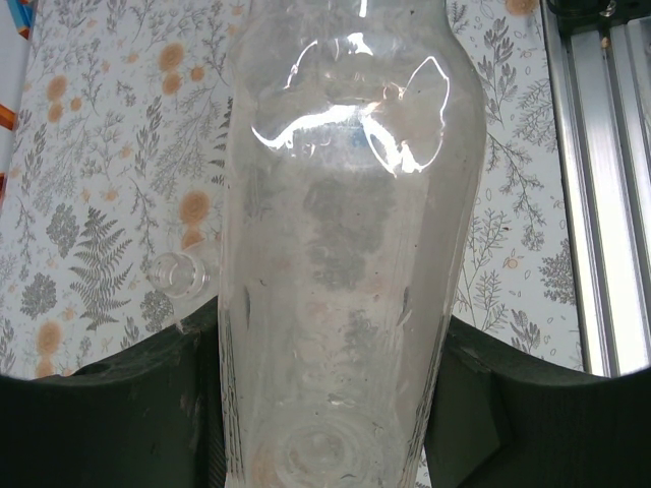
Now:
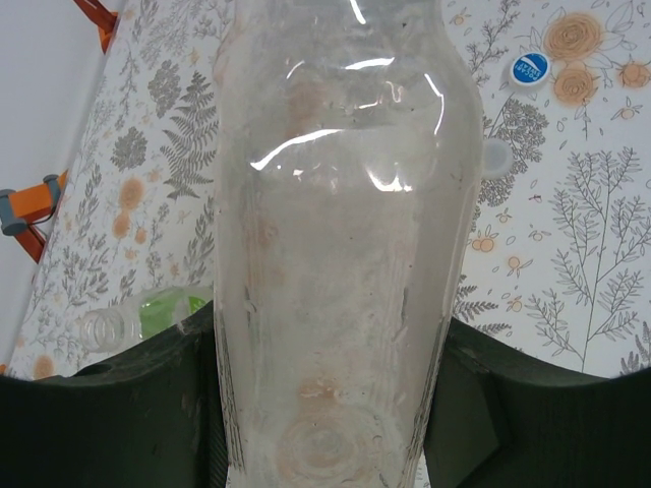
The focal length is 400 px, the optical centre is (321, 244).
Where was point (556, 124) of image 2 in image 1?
hidden
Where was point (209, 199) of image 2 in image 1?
[128, 320]
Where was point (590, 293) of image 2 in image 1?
[467, 299]
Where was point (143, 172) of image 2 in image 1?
[58, 313]
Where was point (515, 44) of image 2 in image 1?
hidden
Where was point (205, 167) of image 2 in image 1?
[118, 290]
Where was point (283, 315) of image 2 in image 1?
moved
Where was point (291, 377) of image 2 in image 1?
moved
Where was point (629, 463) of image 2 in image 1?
on the gripper
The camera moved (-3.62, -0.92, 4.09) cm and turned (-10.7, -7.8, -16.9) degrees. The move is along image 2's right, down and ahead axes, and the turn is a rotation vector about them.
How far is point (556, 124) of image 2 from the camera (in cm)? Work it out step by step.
In image 1: hidden, so can't triangulate
Depth ≈ 31.3 cm
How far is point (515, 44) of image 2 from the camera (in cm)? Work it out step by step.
In image 1: hidden, so can't triangulate
Depth ≈ 33.3 cm
